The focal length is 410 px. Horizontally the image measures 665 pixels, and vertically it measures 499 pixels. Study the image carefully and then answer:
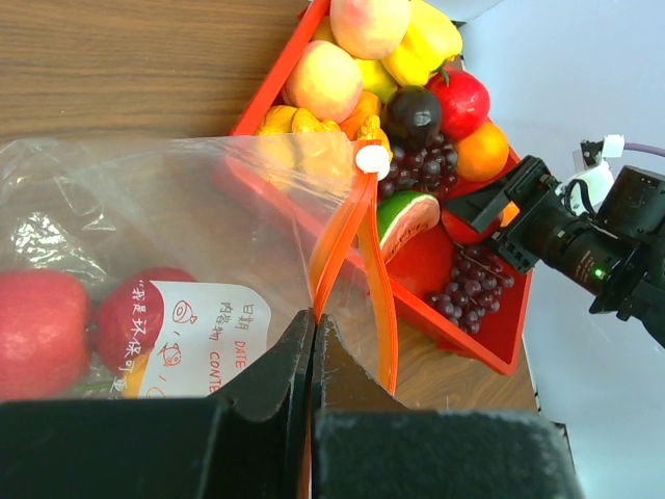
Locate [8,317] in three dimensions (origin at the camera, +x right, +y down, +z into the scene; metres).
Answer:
(-0.190, 0.037, 0.230)

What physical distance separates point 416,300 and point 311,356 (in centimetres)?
30.9

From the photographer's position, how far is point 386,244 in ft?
1.476

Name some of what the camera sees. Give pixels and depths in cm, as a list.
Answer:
- zipper (348, 234): 14.2 cm
- zip-top bag (156, 208): 31.2 cm

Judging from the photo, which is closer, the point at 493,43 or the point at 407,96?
the point at 407,96

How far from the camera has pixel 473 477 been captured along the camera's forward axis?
3.2 centimetres

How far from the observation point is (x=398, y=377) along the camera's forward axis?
49.6 cm

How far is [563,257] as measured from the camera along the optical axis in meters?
0.408

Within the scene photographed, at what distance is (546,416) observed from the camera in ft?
2.478

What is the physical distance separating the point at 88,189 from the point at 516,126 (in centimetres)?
63.6

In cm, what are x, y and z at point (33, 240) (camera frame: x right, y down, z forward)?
(-20.9, -0.8, 27.4)

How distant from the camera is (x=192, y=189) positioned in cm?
32.2

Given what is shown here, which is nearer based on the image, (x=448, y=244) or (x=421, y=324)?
(x=421, y=324)

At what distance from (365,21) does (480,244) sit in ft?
1.050

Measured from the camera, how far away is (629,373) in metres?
0.634

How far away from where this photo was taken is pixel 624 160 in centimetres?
57.6

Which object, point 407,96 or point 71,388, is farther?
point 407,96

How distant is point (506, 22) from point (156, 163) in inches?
24.01
